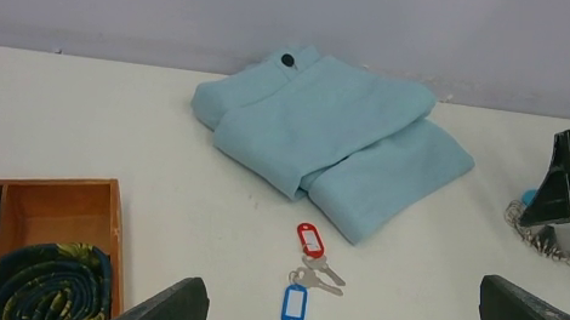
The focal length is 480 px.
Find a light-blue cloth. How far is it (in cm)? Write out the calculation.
Pixel: (336, 132)
Edges: (250, 67), (428, 193)
Size in pixels = sqrt((428 - 250)**2 + (193 - 67)**2) = 218 px
True size ~ 28.3 cm
Distance = focal length * true size / size in pixels = 480 * 28.3 / 218 = 62.3 cm
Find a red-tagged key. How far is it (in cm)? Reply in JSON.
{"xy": [307, 230], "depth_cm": 52.4}
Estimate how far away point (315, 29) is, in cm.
67.9
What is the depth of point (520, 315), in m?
0.11
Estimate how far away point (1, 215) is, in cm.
38.5
